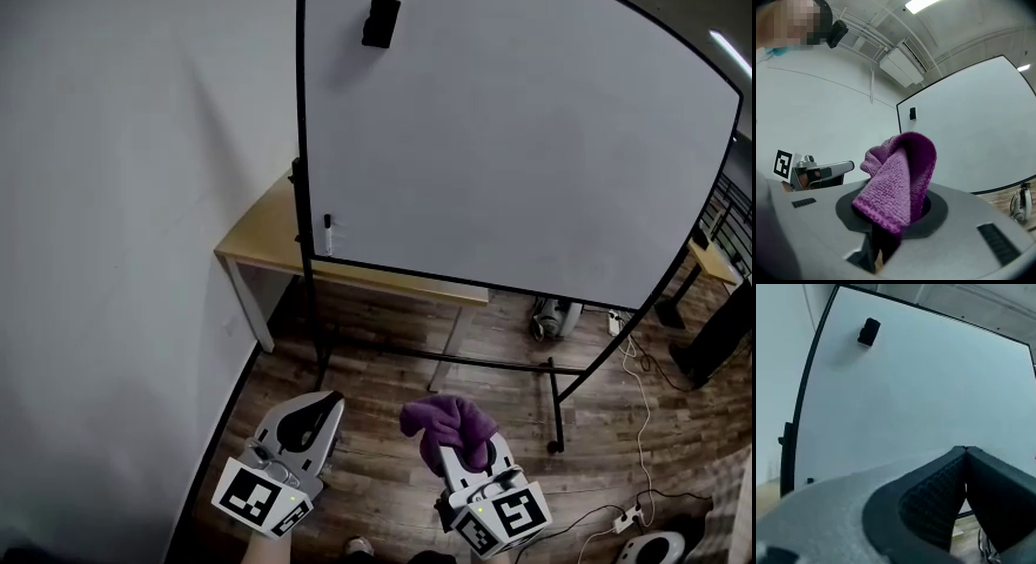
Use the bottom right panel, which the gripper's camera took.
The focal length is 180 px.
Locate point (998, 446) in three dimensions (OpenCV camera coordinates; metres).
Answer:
(0.439, 0.127, 0.743)

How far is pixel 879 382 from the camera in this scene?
655 millimetres

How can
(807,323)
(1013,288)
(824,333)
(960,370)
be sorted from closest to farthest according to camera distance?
(824,333), (960,370), (807,323), (1013,288)

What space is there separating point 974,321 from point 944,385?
11.447 ft

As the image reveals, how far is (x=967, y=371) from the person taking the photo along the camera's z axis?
74.3cm

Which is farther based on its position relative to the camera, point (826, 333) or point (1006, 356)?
point (1006, 356)

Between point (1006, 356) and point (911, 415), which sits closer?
point (911, 415)

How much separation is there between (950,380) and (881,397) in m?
0.294

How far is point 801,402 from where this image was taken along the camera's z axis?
0.594m

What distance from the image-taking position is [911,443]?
66.3 centimetres

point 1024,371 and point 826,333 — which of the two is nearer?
point 826,333

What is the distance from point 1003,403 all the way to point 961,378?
26.1 cm

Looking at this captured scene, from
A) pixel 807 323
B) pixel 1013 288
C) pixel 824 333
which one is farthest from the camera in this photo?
pixel 1013 288

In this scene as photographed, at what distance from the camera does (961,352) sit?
0.745m

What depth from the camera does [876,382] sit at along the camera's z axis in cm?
65.3

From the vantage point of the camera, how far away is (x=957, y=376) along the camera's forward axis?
0.729 metres

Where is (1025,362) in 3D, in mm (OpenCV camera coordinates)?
(774, -336, 849)

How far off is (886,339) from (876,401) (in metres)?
0.247

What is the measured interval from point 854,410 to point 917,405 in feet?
0.723

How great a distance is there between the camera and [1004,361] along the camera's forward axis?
805 millimetres

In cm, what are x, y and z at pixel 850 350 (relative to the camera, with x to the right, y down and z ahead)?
(-17.5, -25.2, 63.8)

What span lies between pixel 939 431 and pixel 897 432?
6.18 inches

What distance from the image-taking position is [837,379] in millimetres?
623
